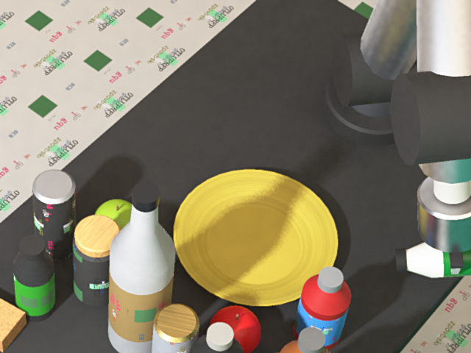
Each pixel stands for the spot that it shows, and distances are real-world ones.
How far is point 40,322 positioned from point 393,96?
1.758ft

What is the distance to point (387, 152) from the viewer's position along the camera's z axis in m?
1.96

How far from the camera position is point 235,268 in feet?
5.96

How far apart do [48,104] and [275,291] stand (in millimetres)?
1332

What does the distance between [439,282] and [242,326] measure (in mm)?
298

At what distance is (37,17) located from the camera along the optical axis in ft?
10.35

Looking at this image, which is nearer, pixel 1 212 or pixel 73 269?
pixel 73 269

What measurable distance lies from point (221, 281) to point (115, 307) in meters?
0.19

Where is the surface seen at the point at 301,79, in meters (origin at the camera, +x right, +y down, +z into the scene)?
(0.097, -0.142, 2.028)

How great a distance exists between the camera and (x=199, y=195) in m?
1.86

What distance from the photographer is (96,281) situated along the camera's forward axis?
1715 mm

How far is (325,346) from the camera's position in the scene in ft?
5.73

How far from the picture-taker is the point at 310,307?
5.537ft

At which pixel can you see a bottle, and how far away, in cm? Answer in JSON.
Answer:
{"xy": [139, 273], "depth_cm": 157.7}

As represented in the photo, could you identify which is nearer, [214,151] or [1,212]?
[214,151]

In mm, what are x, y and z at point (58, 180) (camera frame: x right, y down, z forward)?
(-220, 5, 1717)

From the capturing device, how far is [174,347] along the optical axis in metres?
1.61
